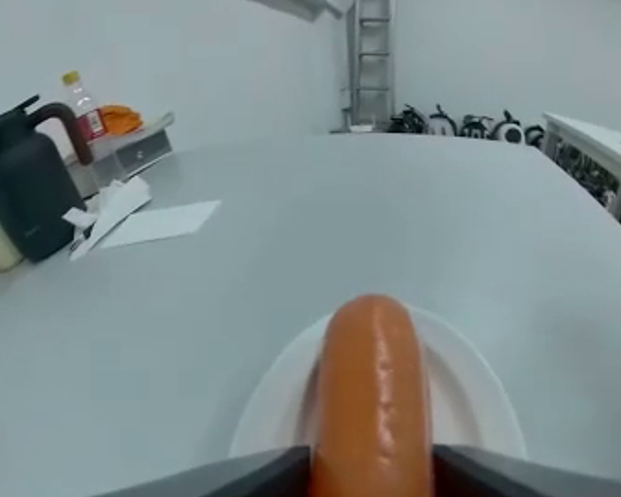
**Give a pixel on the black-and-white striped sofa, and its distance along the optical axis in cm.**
black-and-white striped sofa not found

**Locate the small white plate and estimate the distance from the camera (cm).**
x=490, y=390, 11 cm

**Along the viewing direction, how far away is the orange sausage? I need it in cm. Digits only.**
6

